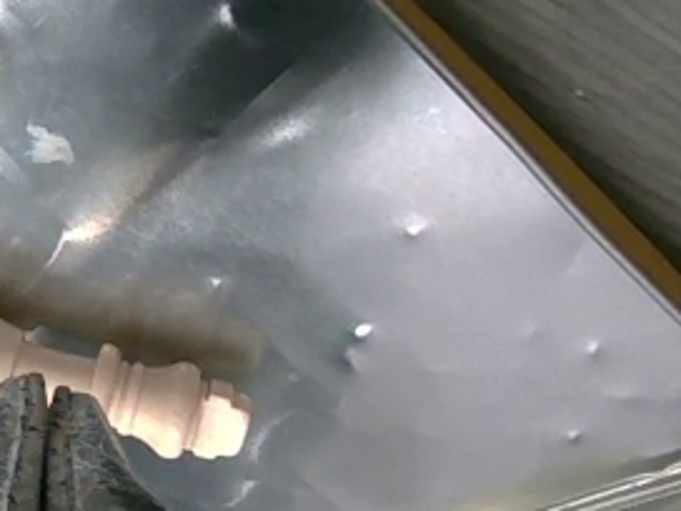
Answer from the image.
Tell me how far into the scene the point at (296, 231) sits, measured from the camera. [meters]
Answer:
Depth: 0.165 m.
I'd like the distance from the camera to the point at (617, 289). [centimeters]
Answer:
16.8 cm or so.
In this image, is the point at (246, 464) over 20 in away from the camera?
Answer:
No
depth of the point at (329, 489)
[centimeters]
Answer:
I'd say 21.1 cm.
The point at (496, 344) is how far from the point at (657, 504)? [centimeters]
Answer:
Just about 4.6 cm.
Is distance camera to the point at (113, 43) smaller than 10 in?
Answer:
Yes
